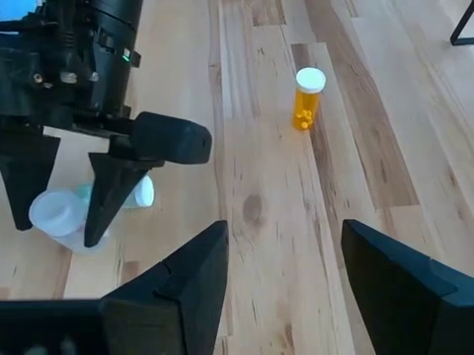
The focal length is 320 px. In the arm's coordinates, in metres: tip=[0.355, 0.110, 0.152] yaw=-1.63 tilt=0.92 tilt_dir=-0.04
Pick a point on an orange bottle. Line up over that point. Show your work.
Orange bottle: pixel (309, 78)
Spot straight below the gripper: (280, 311)
Offset right in the picture ~ 0.030 m
Offset up in the picture ~ 0.183 m
Picture right, in the arm's axes = (cos(yaw), sin(yaw)) = (cos(-1.63), sin(-1.63)) = (-0.059, -0.998)
Picture up, in the arm's axes = (-sin(yaw), cos(yaw)) = (0.998, -0.059)
Move = offset right * picture right + offset up * picture up = 0.030 * (-0.059, -0.998) + 0.183 * (0.998, -0.059) = (0.181, -0.041) m
Goal = tip + move = (0.355, 0.110) + (0.181, -0.041) = (0.536, 0.069) m
Distance to move = sqrt(0.181**2 + (-0.041)**2) = 0.186 m
Already lined up (within 0.02 m)? 0.186 >= 0.02, so no
